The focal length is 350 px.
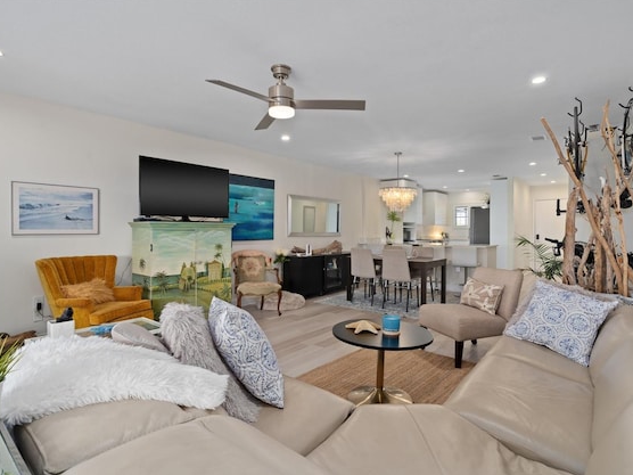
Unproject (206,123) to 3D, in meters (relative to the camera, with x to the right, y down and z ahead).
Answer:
(-1.32, -1.38, 4.28)

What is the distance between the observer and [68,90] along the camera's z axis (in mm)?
3346

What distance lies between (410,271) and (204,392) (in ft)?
15.1

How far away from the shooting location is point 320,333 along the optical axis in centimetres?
419

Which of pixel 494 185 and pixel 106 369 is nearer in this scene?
pixel 106 369

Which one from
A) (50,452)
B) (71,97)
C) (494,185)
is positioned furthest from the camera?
(494,185)

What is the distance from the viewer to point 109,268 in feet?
12.9

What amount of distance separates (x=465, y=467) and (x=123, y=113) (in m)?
4.41

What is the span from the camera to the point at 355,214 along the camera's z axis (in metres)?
8.02

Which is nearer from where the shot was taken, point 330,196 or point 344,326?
point 344,326

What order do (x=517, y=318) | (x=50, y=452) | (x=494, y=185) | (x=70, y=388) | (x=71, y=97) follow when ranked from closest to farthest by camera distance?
(x=50, y=452)
(x=70, y=388)
(x=517, y=318)
(x=71, y=97)
(x=494, y=185)

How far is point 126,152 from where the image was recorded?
427 centimetres

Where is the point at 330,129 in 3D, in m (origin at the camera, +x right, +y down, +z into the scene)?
(0.19, -1.36, 4.35)

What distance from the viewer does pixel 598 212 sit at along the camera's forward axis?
2584 mm

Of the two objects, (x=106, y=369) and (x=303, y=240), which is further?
(x=303, y=240)

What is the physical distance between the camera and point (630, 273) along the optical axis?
236 cm

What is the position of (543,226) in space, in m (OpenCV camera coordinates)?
(6.31, -0.32, 9.34)

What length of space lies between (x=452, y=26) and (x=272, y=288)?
3.84m

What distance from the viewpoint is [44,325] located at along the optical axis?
376 centimetres

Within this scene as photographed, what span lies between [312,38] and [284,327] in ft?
10.7

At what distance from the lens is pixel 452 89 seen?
9.93 ft

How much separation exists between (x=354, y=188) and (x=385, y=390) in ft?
19.1

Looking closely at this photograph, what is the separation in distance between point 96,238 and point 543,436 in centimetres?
442
